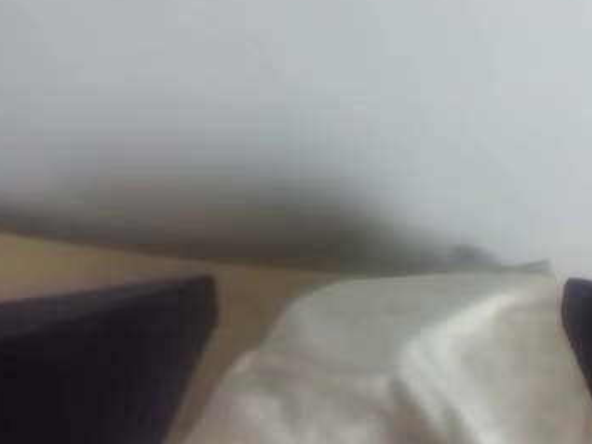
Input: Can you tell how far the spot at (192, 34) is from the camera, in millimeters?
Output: It's 509 mm away.
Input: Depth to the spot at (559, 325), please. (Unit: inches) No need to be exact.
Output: Estimated at 12 in.
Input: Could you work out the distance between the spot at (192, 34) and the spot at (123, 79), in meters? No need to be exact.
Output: ~0.09 m
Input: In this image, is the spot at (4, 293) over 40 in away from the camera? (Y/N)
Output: N
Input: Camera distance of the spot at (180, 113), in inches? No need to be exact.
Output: The camera is 22 in from the spot at (180, 113).
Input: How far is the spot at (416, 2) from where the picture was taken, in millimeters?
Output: Depth: 486 mm.
